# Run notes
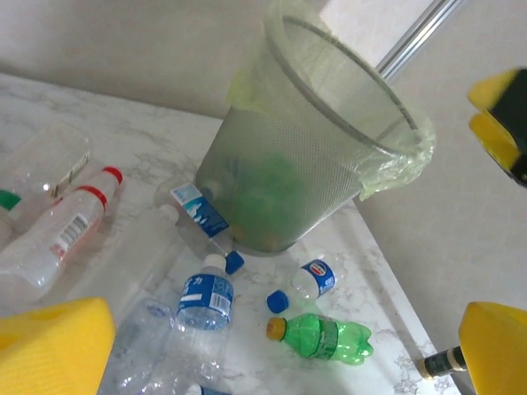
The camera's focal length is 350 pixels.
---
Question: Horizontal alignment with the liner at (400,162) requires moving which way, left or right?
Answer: right

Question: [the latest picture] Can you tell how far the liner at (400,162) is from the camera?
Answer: 41.0 centimeters

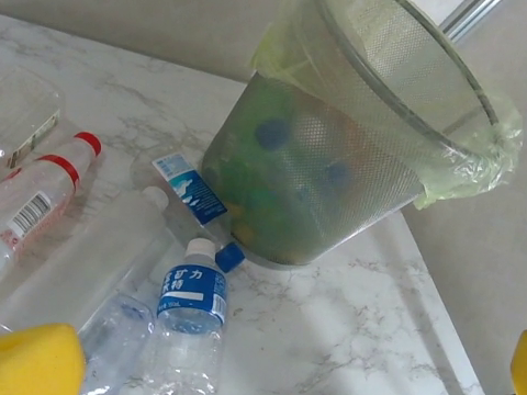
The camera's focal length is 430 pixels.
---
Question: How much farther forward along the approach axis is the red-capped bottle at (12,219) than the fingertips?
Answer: 22.0 centimeters

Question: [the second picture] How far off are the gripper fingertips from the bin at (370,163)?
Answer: 31.4 centimeters

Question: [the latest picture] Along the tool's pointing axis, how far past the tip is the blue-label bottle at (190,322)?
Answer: 21.7 centimeters

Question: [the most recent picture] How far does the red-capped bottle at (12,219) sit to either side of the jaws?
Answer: 22.8 centimeters to the left

